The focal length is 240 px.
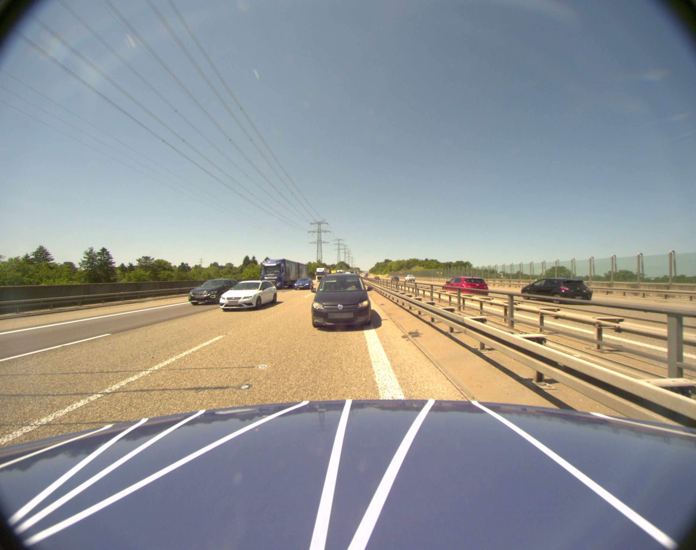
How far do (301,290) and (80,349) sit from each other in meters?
22.0

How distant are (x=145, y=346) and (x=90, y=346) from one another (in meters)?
1.50

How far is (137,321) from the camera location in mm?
10148

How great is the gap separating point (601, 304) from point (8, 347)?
2141 centimetres

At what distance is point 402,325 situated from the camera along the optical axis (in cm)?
760

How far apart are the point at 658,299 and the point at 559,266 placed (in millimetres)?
10492

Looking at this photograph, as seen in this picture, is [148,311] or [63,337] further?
[148,311]

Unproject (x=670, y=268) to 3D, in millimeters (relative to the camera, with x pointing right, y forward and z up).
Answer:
(23849, 18175, 702)

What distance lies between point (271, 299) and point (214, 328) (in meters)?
5.61

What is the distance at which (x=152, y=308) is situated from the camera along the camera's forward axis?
1454 centimetres

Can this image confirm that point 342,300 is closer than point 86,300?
Yes

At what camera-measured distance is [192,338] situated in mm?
6982

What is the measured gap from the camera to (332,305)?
664cm

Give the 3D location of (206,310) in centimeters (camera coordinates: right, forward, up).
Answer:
(-766, 1311, -174)

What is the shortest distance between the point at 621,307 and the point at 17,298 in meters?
28.8

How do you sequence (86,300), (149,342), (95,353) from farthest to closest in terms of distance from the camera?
(86,300), (149,342), (95,353)

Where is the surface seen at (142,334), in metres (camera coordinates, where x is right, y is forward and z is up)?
(-6.50, 7.66, -1.78)

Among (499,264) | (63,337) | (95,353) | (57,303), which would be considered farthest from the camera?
(499,264)

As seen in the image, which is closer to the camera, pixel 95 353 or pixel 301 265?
pixel 95 353

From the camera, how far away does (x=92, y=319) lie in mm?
11168

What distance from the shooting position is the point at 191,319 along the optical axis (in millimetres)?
10111

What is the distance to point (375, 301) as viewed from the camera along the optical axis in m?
14.1

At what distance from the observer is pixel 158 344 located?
640cm
